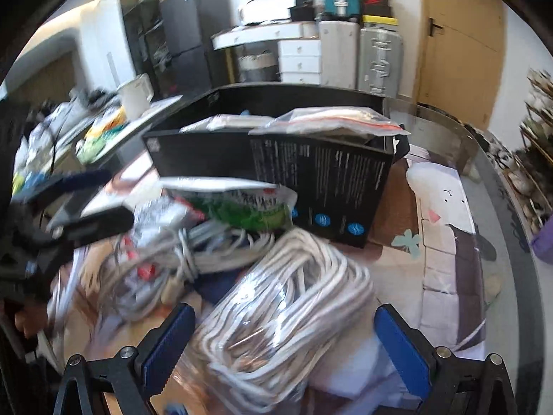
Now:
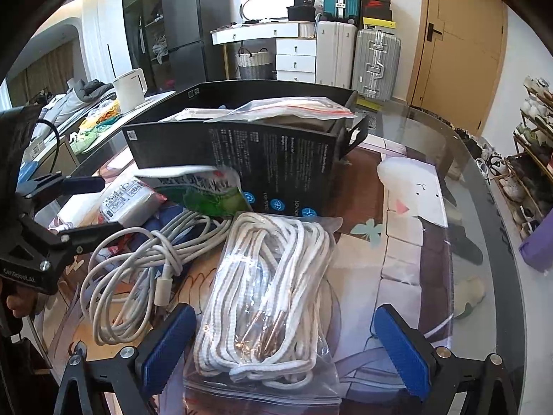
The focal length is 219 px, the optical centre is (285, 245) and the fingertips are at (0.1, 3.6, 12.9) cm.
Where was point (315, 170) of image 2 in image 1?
[368, 187]
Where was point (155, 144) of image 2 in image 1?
[183, 156]
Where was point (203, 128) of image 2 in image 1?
[244, 141]
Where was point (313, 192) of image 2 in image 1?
[364, 209]
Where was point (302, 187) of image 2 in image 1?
[353, 203]
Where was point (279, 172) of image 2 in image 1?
[329, 187]
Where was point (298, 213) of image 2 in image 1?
[344, 229]
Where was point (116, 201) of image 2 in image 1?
[145, 219]
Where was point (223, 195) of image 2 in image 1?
[268, 211]
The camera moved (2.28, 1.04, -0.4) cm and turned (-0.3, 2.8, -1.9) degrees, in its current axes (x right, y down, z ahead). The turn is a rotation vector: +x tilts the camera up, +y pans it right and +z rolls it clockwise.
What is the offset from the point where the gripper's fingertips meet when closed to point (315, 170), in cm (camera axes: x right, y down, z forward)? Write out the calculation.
Match in image 1: (368, 187)
Lens distortion: too large to triangulate
Depth ~ 10.9 cm
Right of the camera ~ 1.6 cm
Down from the camera ~ -3.9 cm
From the fingertips = (right, down, depth) - fingertips = (1.6, -3.9, 10.9) - (0.1, 3.6, 12.9) = (1.5, -7.5, -2.0) cm
Is that point where the fingertips would close? no
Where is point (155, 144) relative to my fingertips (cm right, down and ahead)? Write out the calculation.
Match in image 1: (183, 156)
Lens distortion: too large to triangulate
Depth ~ 13.2 cm
Right of the camera ~ -9.9 cm
Down from the camera ~ -7.7 cm
From the fingertips = (right, down, depth) - fingertips = (-9.9, -7.7, 13.2) - (0.1, 3.6, 12.9) = (-10.0, -11.3, 0.3) cm
Is that point where the fingertips would close? no
